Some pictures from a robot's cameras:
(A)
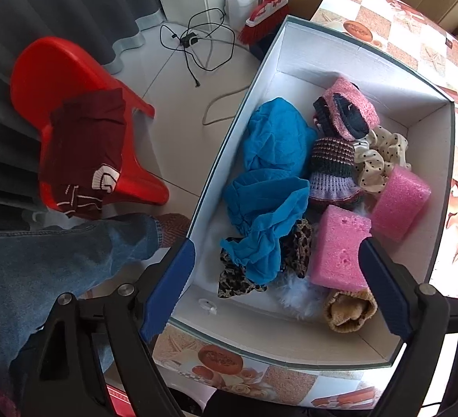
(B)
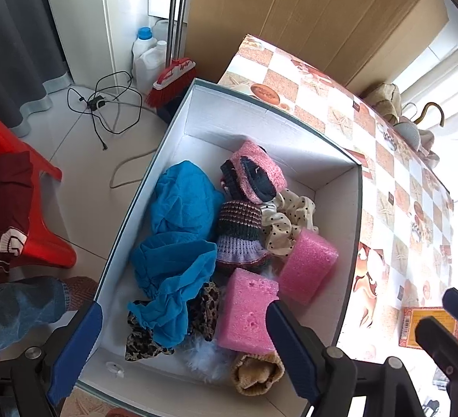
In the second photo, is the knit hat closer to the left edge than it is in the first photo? yes
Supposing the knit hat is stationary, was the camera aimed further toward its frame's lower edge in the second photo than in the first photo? no
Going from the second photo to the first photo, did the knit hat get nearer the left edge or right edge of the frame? right edge
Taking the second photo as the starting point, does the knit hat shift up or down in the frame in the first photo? up
